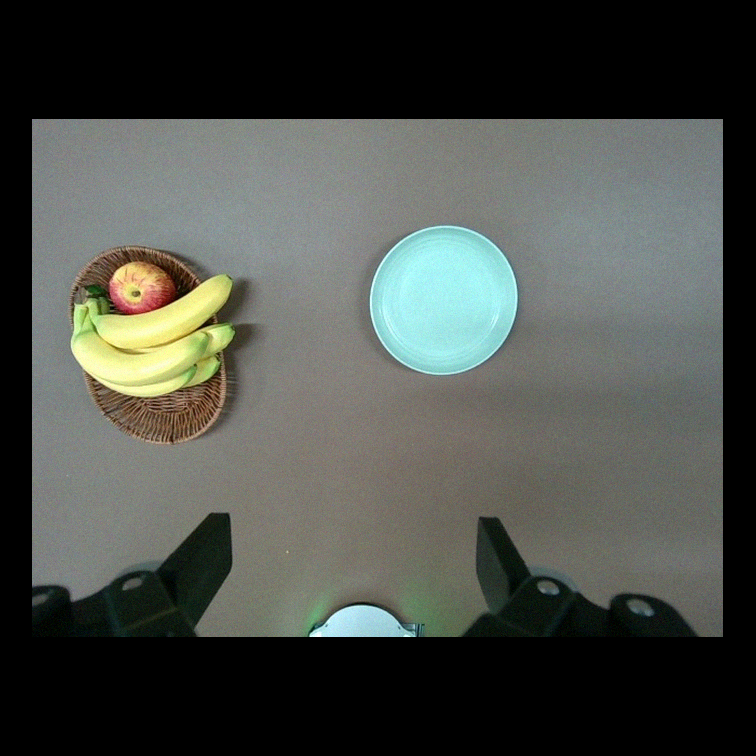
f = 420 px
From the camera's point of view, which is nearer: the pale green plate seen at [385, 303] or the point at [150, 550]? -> pale green plate seen at [385, 303]
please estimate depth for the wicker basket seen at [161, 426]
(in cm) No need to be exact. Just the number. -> 62
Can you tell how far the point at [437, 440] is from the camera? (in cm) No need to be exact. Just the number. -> 64
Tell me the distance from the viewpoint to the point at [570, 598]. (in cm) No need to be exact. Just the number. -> 10
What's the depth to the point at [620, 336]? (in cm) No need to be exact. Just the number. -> 60
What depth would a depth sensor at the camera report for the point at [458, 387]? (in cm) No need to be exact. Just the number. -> 62
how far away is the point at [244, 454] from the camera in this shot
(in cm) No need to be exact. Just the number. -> 65
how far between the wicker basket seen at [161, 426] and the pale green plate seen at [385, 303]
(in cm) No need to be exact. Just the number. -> 38
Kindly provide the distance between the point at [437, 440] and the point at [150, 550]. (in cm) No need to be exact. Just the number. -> 52
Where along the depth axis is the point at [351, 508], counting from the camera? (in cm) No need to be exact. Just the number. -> 67
